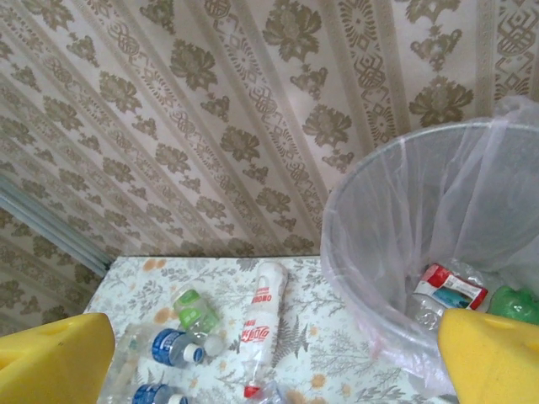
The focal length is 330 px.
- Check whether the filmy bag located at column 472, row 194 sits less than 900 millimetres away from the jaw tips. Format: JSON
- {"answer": true}
